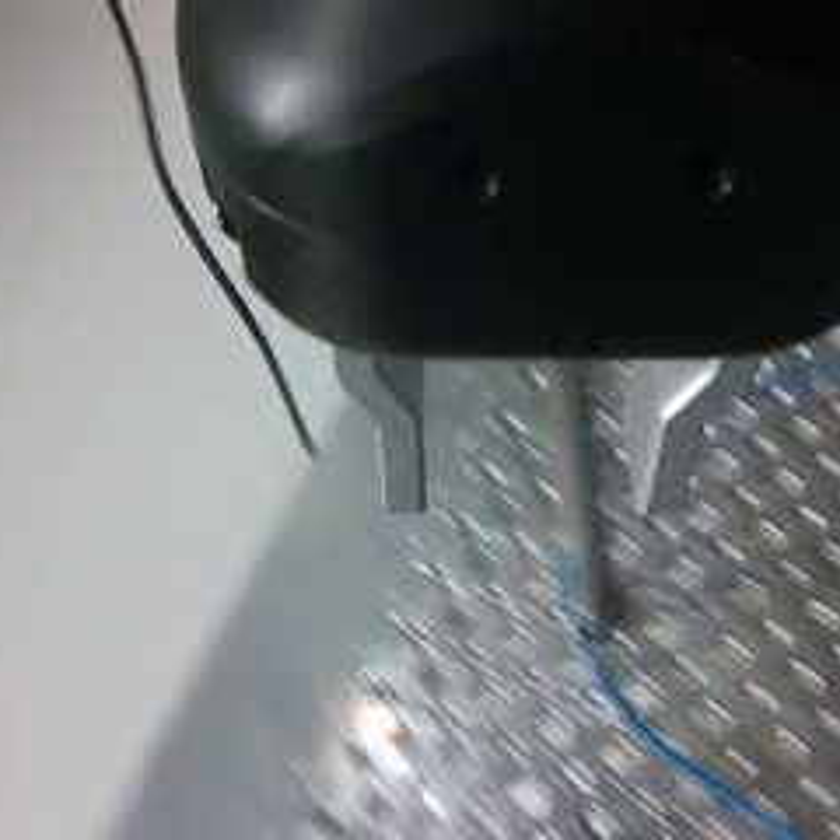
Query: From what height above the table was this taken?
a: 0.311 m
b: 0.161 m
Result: a
